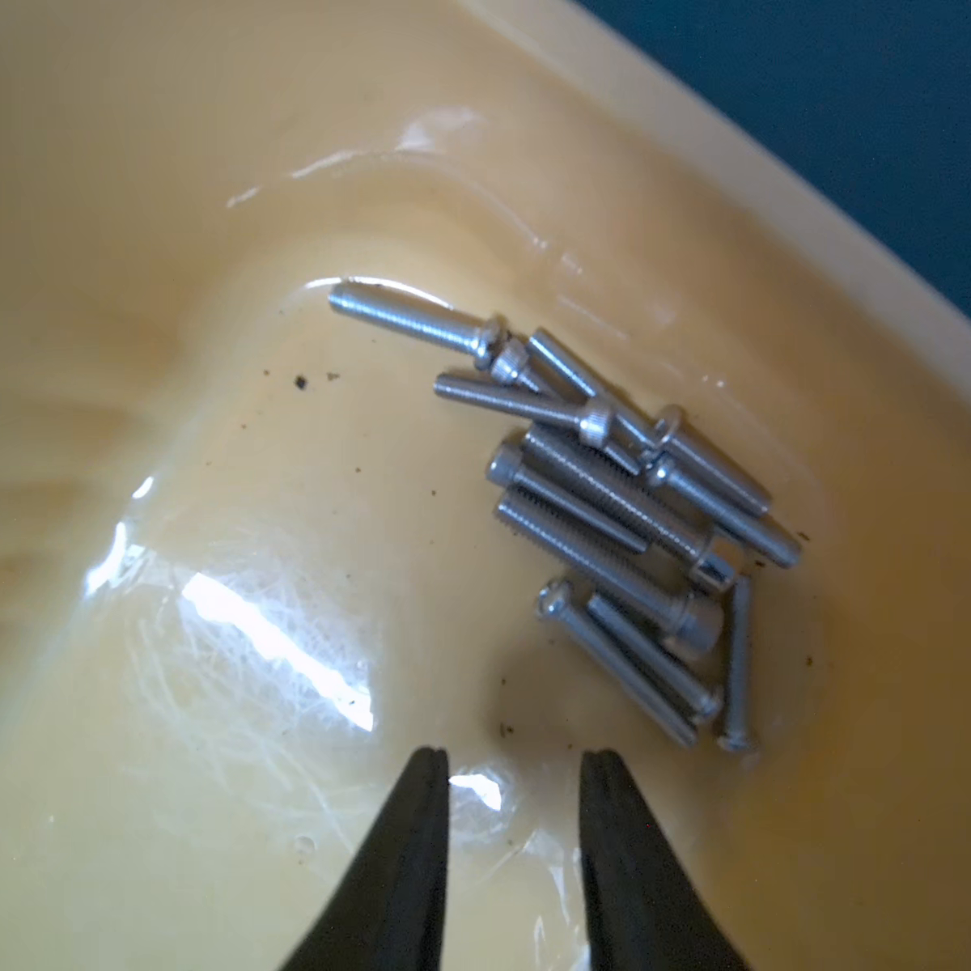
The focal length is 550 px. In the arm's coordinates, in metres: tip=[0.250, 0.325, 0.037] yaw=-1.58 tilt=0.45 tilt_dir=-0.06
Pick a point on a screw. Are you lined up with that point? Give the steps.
Screw: at (554, 601)
Going straight down, the gripper lands at: (491, 730)
Offset right in the picture ≈ 0.013 m
Offset up in the picture ≈ 0.027 m
Picture right, in the arm's axes = (cos(yaw), sin(yaw)) = (cos(-1.58), sin(-1.58)) = (-0.009, -1.000)
Picture up, in the arm's axes = (-sin(yaw), cos(yaw)) = (1.000, -0.009)
Move = offset right × picture right + offset up × picture up = 0.013 × (-0.009, -1.000) + 0.027 × (1.000, -0.009) = (0.027, -0.013) m
New position = tip + move = (0.250, 0.325) + (0.027, -0.013) = (0.277, 0.312) m
Distance to move = √(0.027² + (-0.013)²) = 0.030 m
Lined up (within 0.02 m)? 0.030 ≥ 0.02, so no
